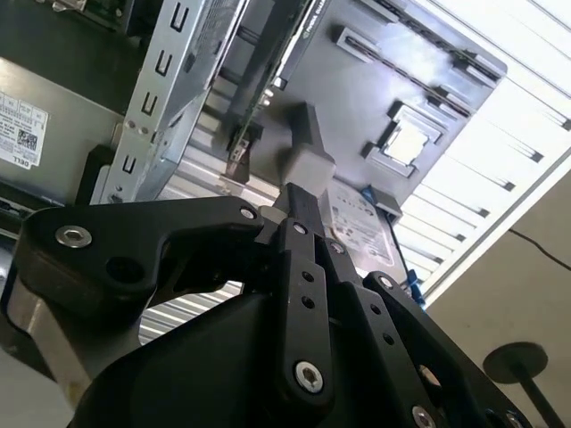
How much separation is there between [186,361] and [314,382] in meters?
0.02

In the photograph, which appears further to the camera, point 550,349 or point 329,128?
point 550,349

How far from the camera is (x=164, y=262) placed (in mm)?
89

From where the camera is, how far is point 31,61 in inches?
7.60

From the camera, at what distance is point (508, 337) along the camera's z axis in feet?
5.69

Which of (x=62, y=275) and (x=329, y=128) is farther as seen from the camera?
(x=329, y=128)

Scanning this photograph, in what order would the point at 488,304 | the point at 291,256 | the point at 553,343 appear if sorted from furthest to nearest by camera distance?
the point at 553,343
the point at 488,304
the point at 291,256

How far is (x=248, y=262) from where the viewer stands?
0.373 ft

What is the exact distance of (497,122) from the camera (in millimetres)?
354

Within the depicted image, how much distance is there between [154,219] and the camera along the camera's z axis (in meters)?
0.09

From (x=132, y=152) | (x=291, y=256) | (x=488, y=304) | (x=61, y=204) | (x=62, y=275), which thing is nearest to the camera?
(x=62, y=275)

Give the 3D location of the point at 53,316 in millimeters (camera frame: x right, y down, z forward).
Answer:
(-43, 19, 65)

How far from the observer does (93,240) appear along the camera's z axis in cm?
7.3

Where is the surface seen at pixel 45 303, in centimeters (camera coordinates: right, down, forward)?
(-4.5, 1.7, 6.6)

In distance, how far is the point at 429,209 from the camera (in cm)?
40.9

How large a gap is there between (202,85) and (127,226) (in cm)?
21.6

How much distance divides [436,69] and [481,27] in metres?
0.05

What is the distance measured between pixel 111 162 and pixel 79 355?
6.31 inches

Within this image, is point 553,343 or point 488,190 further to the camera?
point 553,343

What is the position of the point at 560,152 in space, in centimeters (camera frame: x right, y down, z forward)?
(29.3, -6.4, 37.1)

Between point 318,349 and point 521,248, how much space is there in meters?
1.68

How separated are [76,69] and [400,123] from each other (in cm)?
26.8

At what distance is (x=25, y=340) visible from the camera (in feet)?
0.24
